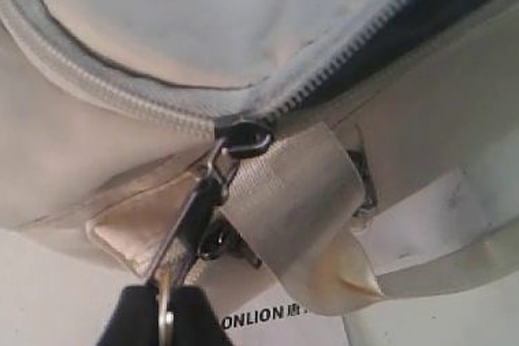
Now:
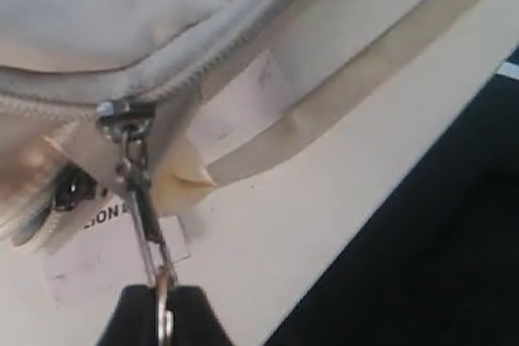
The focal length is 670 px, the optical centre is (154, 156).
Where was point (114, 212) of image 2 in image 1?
[278, 313]
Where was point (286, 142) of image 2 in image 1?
[475, 272]
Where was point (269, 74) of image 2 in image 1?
[461, 197]
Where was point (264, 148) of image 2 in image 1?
[449, 273]
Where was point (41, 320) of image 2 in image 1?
out of view
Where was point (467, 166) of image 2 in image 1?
out of view
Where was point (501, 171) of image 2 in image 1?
out of view
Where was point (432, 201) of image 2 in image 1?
out of view
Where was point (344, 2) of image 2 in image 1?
out of view
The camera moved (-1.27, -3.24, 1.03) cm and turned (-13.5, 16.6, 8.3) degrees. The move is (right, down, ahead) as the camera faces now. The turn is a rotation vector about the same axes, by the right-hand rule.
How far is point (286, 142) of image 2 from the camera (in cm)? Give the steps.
Match in image 1: (475, 272)
Lens distortion: small
With the camera's turn undone = (475, 272) rotated by (13.5, -16.6, -8.3) degrees = (260, 80)
Parallax in y = 80 − 142 = -62 px
Pixels from centre = 80 − 156 = -76 px
Depth = (focal length × move down − pixels from centre × move ahead) ÷ parallax = (670 × (-3.24) − (-76) × 1.03) ÷ (-62) = (-2170.8 − (-78.28)) ÷ (-62) = -2092.52 ÷ (-62) = 33.8 cm
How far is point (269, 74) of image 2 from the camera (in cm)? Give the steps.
Match in image 1: (461, 197)
Lens distortion: small
With the camera's turn undone = (461, 197) rotated by (13.5, -16.6, -8.3) degrees = (243, 12)
Parallax in y = 12 − 74 = -62 px
Pixels from centre = 12 − 156 = -144 px
Depth = (focal length × move down − pixels from centre × move ahead) ÷ parallax = (670 × (-3.24) − (-144) × 1.03) ÷ (-62) = (-2170.8 − (-148.32)) ÷ (-62) = -2022.48 ÷ (-62) = 32.6 cm
